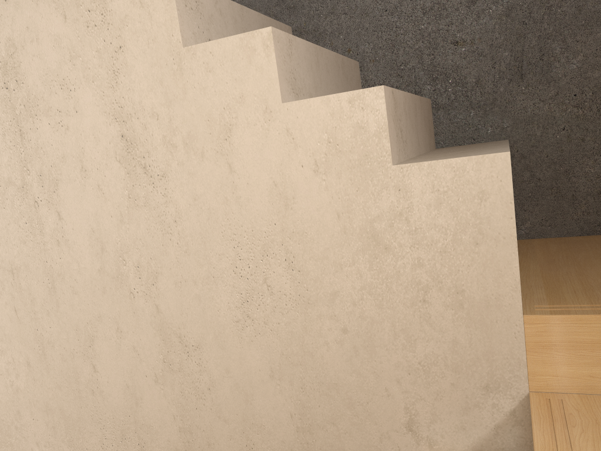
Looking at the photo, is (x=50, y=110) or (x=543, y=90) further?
(x=543, y=90)

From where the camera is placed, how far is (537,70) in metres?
1.76

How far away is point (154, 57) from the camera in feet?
4.47

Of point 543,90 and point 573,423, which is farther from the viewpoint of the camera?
point 543,90

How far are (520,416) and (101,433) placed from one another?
127 centimetres

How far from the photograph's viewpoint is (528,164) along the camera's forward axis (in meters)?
1.82

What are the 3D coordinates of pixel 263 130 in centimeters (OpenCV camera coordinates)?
(-9, -23, 129)

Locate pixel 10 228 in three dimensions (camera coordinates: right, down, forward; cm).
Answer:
(-93, 1, 167)

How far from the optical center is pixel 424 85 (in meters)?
1.90

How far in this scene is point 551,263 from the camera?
152 centimetres

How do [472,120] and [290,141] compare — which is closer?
[290,141]

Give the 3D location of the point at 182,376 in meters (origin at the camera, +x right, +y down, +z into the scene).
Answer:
(-0.34, 0.44, 1.52)

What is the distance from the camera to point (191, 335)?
1486 millimetres

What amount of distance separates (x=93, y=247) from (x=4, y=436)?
2.89 ft

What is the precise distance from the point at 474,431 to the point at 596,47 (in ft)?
4.19

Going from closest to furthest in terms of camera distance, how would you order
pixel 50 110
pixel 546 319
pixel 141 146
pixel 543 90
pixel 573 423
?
pixel 573 423 → pixel 546 319 → pixel 141 146 → pixel 50 110 → pixel 543 90

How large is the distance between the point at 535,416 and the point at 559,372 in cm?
13

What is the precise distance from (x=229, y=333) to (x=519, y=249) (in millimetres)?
999

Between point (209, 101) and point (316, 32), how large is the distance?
0.85 m

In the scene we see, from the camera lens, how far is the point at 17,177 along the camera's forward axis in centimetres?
162

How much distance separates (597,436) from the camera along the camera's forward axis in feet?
3.20

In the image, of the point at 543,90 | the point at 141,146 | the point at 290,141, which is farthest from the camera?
the point at 543,90

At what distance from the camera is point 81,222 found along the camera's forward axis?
1557 millimetres
